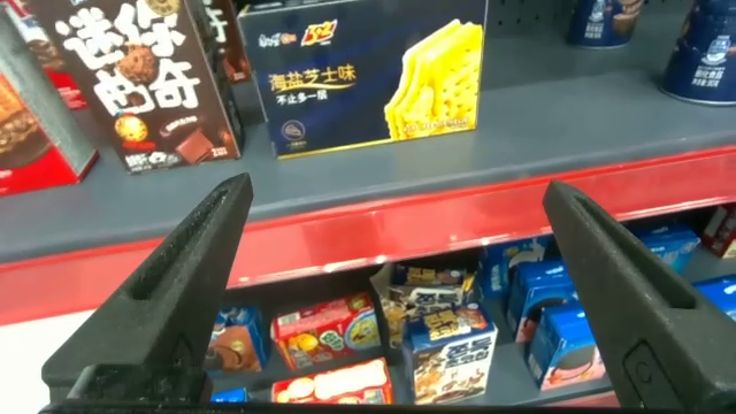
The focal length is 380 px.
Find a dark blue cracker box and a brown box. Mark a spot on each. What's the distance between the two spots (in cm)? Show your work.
Dark blue cracker box: at (366, 63), depth: about 24.7 cm
Brown box: at (136, 45), depth: about 22.9 cm
Offset in the image plane: about 14.1 cm
Depth offset = 24.7 - 22.9 = 1.8 cm
Total distance = sqrt(offset in the image plane^2 + depth offset^2) = sqrt(14.1^2 + 1.8^2) = 14.2 cm
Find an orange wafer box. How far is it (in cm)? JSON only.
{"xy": [357, 384], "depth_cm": 52.5}
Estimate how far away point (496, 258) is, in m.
0.606
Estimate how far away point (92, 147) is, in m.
0.305
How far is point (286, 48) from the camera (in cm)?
23.4
